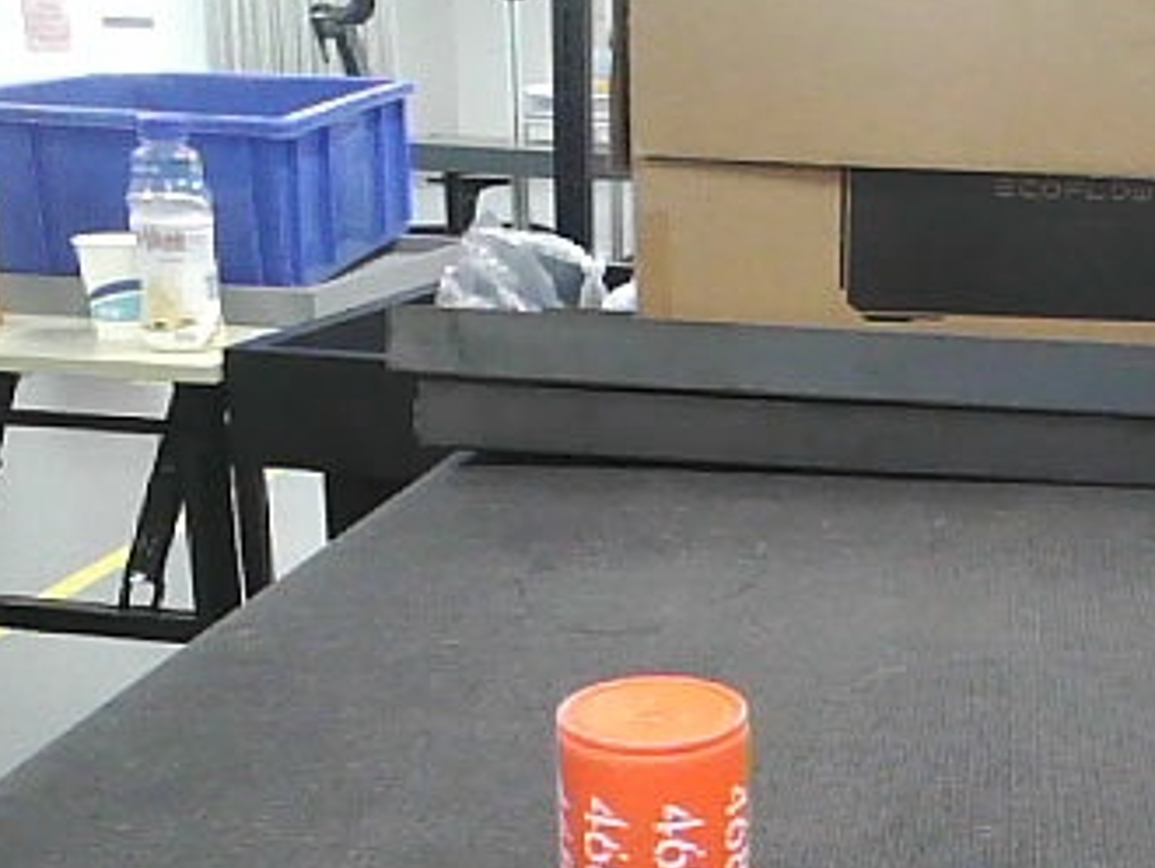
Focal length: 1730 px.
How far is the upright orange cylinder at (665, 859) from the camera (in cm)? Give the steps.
Physical size ~ 4.4 cm
Opposite edges: (562, 861), (751, 859)
Size in the image = sqrt((751 - 562)**2 + (861 - 859)**2) = 189 px
Depth = focal length * physical size / size in the image = 1730 * 4.4 / 189 = 40.3 cm
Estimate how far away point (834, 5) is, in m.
0.899
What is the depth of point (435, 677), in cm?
64.9
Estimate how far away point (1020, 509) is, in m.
0.884
